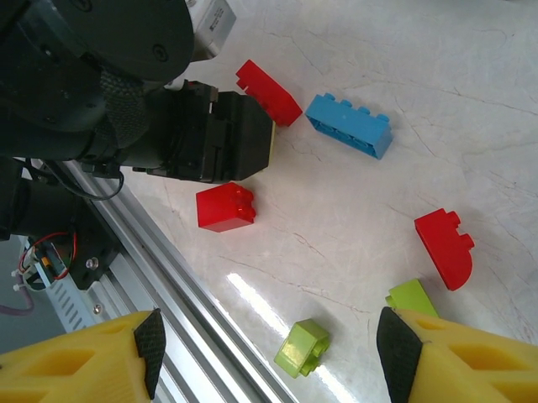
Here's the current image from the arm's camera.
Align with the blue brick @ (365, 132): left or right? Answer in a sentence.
Relative to the end effector, the blue brick @ (365, 132) falls on the right.
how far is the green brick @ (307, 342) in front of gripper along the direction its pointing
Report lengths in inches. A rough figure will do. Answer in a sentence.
Along the tool axis, the green brick @ (307, 342) sits beyond the tool tip by 4 inches.
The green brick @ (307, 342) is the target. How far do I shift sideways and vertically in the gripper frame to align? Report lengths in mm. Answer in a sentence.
The alignment correction needed for the green brick @ (307, 342) in the tool frame is 27 millimetres to the right and 110 millimetres down.
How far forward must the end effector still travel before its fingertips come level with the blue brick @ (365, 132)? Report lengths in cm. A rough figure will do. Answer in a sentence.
Only counting the approach direction, the blue brick @ (365, 132) is forward of the fingertip plane by 17 centimetres.
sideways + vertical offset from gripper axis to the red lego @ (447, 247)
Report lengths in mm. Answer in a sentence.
To line the gripper up with the red lego @ (447, 247) in its own frame, it should move 109 millimetres to the right and 40 millimetres down.
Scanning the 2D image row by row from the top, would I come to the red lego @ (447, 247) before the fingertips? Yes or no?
Yes.
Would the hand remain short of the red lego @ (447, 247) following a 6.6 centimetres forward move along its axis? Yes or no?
Yes.
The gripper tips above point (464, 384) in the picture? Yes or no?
Yes.
